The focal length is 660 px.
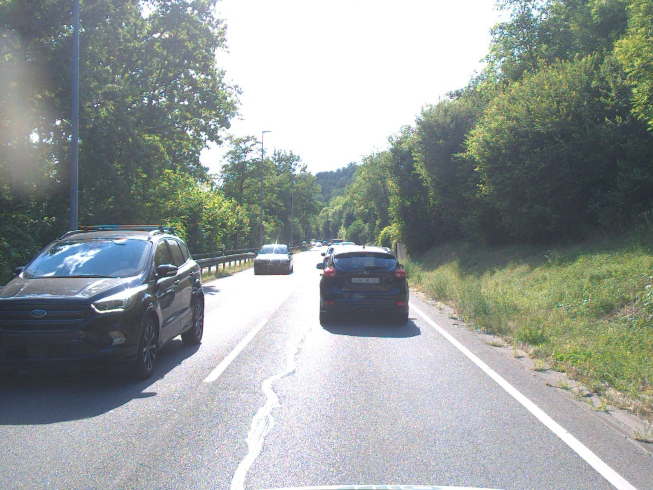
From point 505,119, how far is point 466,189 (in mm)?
4978

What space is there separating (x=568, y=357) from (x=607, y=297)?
151 inches

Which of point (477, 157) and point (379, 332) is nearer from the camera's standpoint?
point (379, 332)

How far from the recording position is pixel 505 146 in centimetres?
2207

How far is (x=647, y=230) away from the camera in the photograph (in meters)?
15.4

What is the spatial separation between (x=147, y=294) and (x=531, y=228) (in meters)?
16.4

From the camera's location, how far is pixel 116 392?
6981 mm

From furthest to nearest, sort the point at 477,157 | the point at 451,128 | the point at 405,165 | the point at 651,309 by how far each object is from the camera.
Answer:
the point at 405,165
the point at 451,128
the point at 477,157
the point at 651,309

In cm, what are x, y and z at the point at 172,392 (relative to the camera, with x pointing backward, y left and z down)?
(-695, 160, 147)

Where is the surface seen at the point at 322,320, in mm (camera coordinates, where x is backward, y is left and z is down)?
(-12957, 76, 1413)

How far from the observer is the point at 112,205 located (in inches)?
1104

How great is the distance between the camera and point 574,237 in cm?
2108

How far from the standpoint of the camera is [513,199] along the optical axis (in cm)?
2265

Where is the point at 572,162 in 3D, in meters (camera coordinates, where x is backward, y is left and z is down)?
(-19.20, -7.28, -2.33)

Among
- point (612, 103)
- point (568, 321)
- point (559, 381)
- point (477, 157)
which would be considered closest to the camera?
point (559, 381)

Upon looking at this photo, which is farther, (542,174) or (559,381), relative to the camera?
(542,174)

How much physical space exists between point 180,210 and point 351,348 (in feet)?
110

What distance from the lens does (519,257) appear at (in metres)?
21.1

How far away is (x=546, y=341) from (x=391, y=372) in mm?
3041

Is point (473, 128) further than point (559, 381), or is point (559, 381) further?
point (473, 128)

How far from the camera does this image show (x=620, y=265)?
1336 cm

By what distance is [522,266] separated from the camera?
19179mm

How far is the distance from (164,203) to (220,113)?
38.7ft
